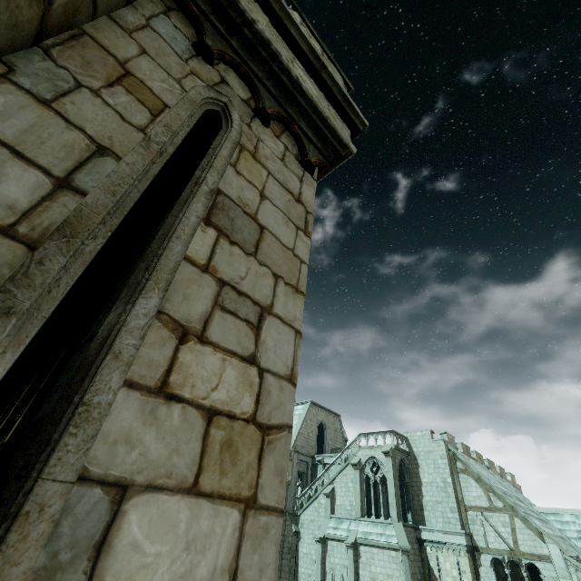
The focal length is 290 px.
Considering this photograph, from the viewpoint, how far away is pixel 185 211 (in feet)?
4.43

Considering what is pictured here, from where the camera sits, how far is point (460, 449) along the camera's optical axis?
27.8 meters

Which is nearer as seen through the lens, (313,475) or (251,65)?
(251,65)

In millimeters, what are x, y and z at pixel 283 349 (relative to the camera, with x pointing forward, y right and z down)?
(1481, -35, 299)

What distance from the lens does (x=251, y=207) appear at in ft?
5.74

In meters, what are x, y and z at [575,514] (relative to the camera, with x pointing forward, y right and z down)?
(25.78, 25.26, 19.86)

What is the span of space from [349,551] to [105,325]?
96.4 ft

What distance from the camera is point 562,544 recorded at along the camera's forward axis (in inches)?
813

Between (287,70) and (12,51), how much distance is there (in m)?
2.04

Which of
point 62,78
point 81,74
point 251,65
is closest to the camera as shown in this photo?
point 62,78

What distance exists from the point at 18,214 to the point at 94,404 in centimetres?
61

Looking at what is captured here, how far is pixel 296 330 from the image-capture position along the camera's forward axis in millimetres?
1612

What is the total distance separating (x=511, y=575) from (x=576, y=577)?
9.54 m

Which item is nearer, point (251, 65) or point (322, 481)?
point (251, 65)

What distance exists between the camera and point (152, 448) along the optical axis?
89 cm

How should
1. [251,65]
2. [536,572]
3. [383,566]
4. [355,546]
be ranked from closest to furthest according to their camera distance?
[251,65]
[383,566]
[355,546]
[536,572]

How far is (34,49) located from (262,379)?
159 centimetres

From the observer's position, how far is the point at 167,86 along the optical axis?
1604mm

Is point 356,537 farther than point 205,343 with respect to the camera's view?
Yes

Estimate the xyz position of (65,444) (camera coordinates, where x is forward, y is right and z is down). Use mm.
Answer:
(745, -576, 394)

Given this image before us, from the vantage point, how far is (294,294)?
173 centimetres

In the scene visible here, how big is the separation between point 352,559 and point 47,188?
97.1 feet

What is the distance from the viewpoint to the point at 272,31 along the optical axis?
2646 mm
